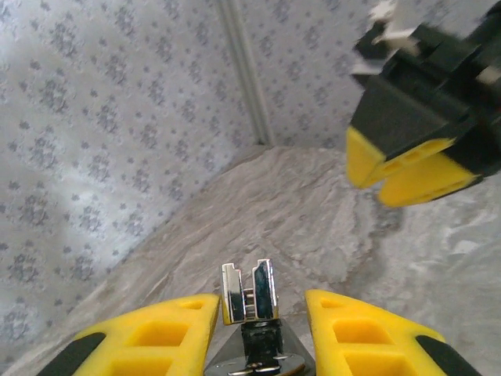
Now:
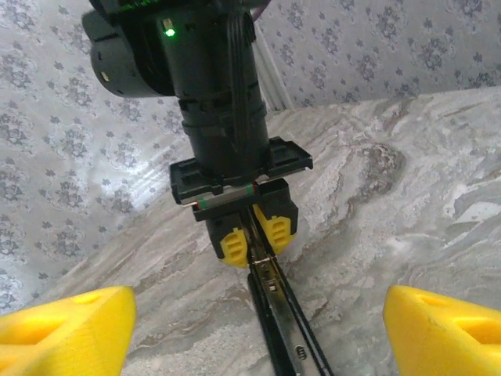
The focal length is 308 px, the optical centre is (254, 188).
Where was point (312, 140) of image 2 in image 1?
[316, 180]
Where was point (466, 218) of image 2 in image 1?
[457, 251]
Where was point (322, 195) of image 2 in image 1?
[345, 229]
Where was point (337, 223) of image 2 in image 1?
[367, 252]
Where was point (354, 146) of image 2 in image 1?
[357, 189]
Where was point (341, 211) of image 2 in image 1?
[367, 242]
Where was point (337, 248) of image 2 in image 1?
[375, 271]
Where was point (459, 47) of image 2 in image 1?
hidden
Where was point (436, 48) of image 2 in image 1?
hidden
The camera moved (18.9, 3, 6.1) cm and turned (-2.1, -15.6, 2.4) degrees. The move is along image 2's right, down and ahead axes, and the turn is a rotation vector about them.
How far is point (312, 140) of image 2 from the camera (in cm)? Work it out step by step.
Match in image 1: (316, 180)
Lens distortion: small
Without the rotation = (316, 180) rotated by (2.1, 15.6, -2.4) degrees = (410, 163)
Disparity in x = 410 − 312 = 98 px
Pixels from centre = 410 − 254 = 156 px
Depth = (focal length × move right − pixels from centre × move ahead) ÷ disparity = (308 × 18.9 − 156 × 6.1) ÷ 98 = (5821.2 − 951.6) ÷ 98 = 4869.6 ÷ 98 = 49.7 cm
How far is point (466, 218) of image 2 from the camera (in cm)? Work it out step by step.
Match in image 1: (457, 251)
Lens distortion: small
Without the rotation = (457, 251) rotated by (2.1, 15.6, -2.4) degrees = (609, 242)
Disparity in x = 609 − 466 = 143 px
Pixels from centre = 609 − 254 = 355 px
Depth = (focal length × move right − pixels from centre × move ahead) ÷ disparity = (308 × 18.9 − 355 × 6.1) ÷ 143 = (5821.2 − 2165.5) ÷ 143 = 3655.7 ÷ 143 = 25.6 cm
